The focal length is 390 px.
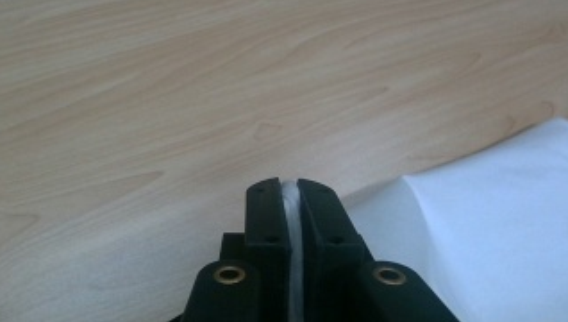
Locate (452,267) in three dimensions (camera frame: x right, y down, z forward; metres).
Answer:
(0.094, 0.060, 0.223)

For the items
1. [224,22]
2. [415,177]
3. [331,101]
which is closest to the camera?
[415,177]

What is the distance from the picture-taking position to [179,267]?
0.20 meters

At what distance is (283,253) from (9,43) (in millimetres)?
289

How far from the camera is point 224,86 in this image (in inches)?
10.77

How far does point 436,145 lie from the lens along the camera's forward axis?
10.92 inches

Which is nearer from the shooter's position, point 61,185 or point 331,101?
point 61,185

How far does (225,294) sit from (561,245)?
0.797ft

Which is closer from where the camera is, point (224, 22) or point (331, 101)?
point (331, 101)

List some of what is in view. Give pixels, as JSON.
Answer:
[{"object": "white fabric", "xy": [295, 260]}]

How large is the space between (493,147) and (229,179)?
184 millimetres

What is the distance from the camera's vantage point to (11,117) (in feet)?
0.76

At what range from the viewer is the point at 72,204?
0.21m

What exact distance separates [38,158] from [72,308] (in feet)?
0.31

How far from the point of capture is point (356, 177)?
25.1 centimetres

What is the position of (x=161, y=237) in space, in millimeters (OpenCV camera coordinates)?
(-68, 42, 208)

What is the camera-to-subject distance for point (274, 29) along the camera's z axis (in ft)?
1.03

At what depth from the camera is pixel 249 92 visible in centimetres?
27.5
